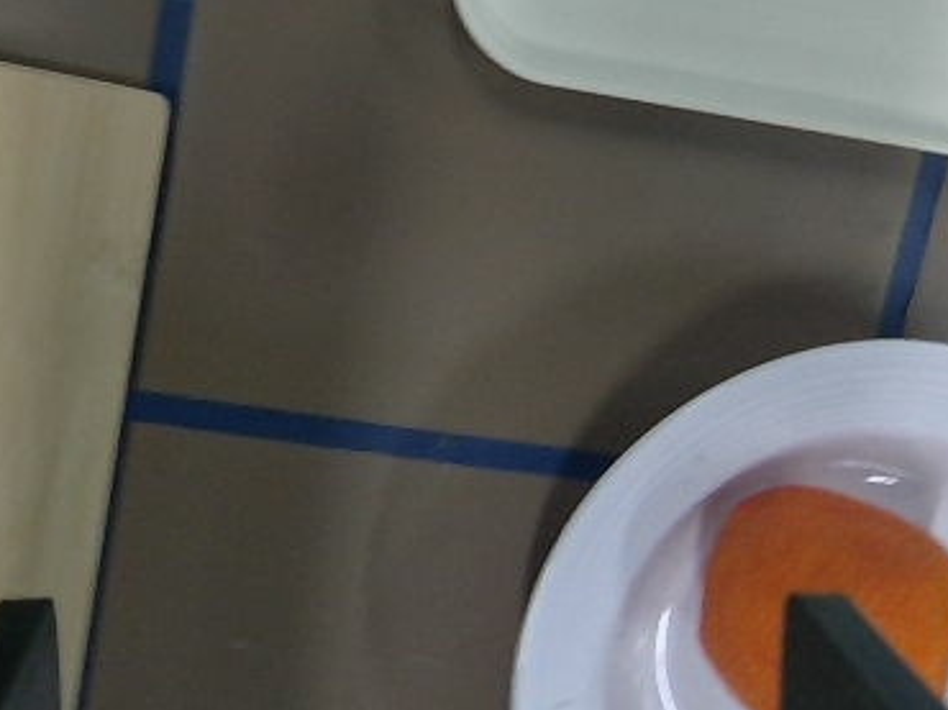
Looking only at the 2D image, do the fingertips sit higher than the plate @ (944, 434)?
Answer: no
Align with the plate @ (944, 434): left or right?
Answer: right
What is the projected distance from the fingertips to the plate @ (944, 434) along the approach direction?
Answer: 8 in
